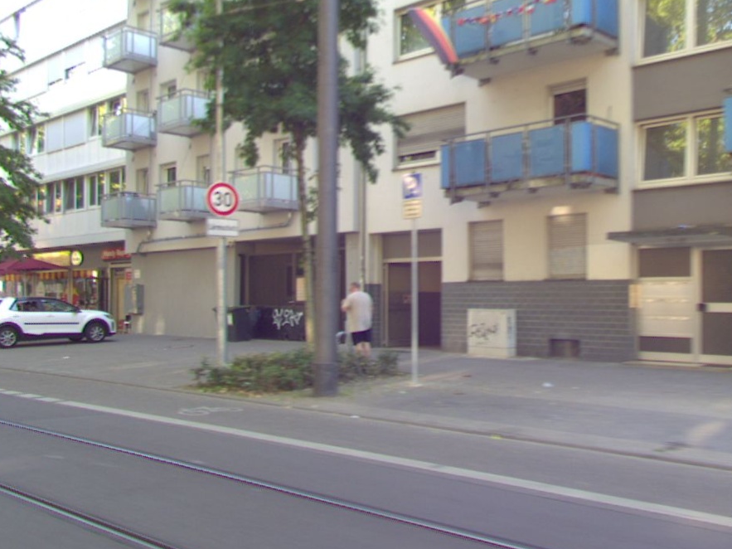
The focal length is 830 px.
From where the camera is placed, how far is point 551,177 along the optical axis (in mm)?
17297

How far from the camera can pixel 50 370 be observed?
18942 millimetres

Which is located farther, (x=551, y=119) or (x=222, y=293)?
(x=222, y=293)

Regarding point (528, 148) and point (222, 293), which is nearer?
point (528, 148)

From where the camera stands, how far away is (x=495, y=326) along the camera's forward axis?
18.0 metres

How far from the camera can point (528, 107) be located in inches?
709

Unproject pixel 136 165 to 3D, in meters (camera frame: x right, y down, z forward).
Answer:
(-8.21, -3.81, 30.71)

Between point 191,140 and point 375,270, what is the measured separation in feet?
30.8

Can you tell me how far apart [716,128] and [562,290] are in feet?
14.4

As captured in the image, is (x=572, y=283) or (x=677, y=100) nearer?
(x=677, y=100)

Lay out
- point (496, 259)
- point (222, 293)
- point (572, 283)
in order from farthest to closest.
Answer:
point (222, 293) > point (496, 259) > point (572, 283)

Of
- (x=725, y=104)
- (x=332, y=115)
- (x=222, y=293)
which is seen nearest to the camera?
(x=332, y=115)

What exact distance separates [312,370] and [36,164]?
28.0 meters

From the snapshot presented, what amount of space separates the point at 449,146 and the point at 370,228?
4.24 metres

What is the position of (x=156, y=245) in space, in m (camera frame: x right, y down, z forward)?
(-7.20, -0.99, 29.51)

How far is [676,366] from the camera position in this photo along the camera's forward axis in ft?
49.2

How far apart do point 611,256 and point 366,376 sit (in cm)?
552

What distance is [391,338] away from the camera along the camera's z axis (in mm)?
22126

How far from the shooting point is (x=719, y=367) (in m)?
14.4

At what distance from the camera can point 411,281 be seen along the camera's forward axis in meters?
22.8

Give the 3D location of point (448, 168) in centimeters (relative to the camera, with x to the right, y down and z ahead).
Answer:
(181, -223, 1791)

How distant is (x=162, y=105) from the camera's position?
88.1 ft

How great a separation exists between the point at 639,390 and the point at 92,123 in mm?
27571
